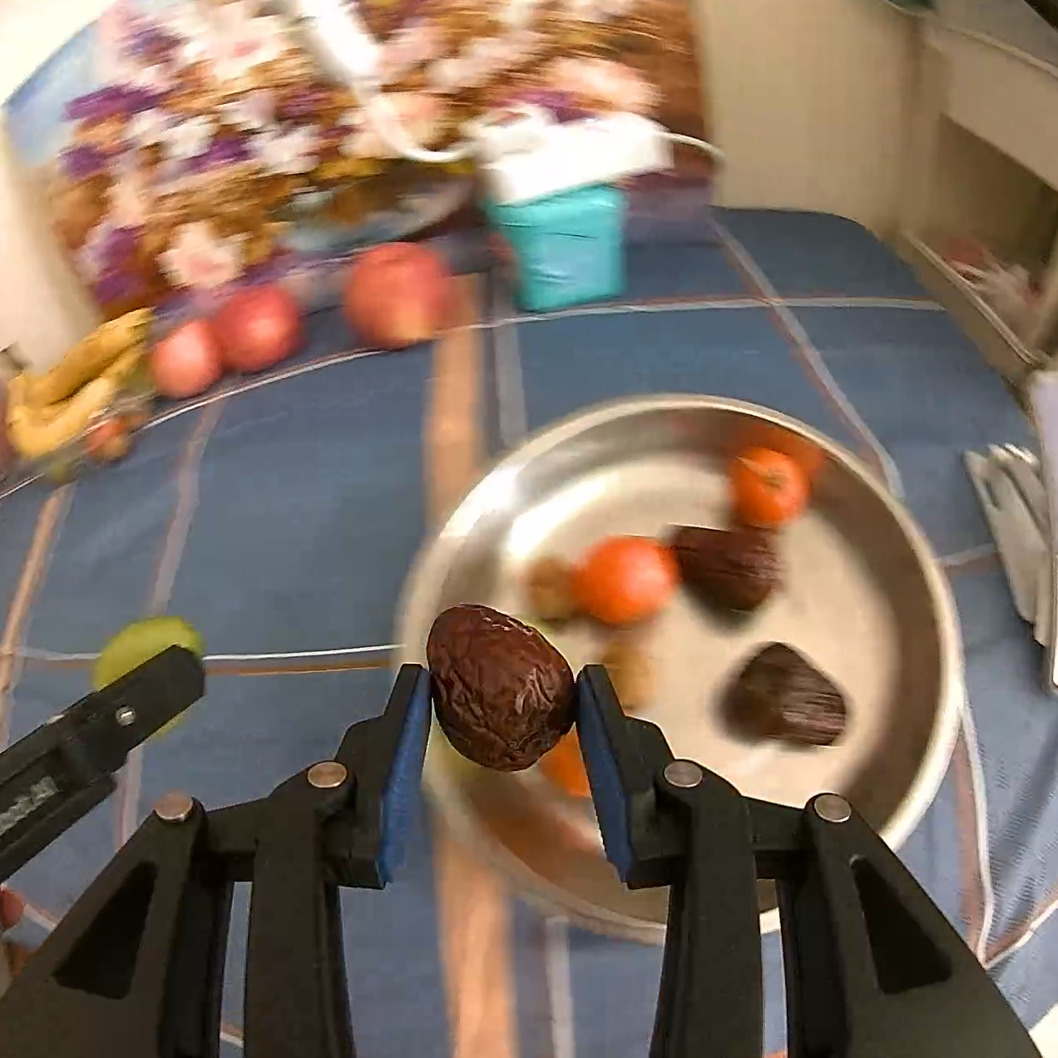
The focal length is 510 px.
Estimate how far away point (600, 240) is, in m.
0.285
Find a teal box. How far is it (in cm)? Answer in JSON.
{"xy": [566, 241], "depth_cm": 28.3}
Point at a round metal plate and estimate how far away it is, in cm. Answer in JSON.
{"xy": [862, 601], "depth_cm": 18.9}
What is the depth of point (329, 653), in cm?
23.6
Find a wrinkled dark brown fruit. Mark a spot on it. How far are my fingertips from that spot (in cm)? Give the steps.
Where the fingertips would meet: pixel (501, 688), depth ≈ 12.9 cm
Wrinkled dark brown fruit: pixel (501, 691), depth ≈ 10.6 cm
Ahead = object depth − fingertip depth = 10.6 − 12.9 = -2.3 cm
Right of the fingertips ≈ 0.0 cm
Down from the fingertips ≈ -0.6 cm
Distance = √(ahead² + right² + down²) = √((-2.3)² + 0.0² + (-0.6)²) = 2.4 cm
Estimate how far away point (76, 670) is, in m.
0.265
